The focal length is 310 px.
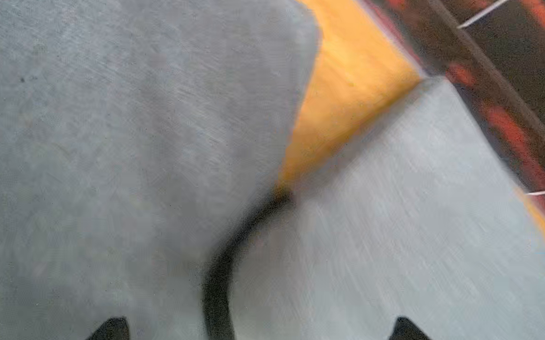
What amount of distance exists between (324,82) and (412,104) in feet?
0.28

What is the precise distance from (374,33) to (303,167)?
0.17 meters

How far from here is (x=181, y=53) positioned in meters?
0.16

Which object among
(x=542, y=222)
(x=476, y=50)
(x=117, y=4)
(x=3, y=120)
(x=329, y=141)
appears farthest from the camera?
(x=542, y=222)

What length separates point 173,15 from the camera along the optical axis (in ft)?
0.53

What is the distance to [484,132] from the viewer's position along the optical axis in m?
0.38

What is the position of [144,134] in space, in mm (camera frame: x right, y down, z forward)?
(-60, -16, 140)

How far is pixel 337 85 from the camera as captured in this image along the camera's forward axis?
0.27m

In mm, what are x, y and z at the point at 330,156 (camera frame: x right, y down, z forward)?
(42, -10, 235)

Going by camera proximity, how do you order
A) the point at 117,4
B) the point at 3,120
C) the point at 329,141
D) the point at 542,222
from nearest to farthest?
the point at 3,120, the point at 117,4, the point at 329,141, the point at 542,222

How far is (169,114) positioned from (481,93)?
34.5cm

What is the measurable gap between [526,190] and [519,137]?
0.268ft

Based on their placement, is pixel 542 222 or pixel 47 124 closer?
pixel 47 124

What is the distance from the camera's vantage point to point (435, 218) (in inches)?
9.45

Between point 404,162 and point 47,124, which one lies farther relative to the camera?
point 404,162

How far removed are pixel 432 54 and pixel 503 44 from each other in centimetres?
5.9

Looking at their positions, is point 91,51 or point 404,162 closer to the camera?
point 91,51

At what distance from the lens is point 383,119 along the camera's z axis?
274 millimetres

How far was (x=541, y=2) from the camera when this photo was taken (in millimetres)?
275

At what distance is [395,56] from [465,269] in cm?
19.2

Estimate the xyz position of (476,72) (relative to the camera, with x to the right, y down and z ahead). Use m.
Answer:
(0.209, -0.096, 0.339)

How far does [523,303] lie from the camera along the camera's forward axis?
252mm

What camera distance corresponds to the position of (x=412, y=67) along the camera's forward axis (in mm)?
328
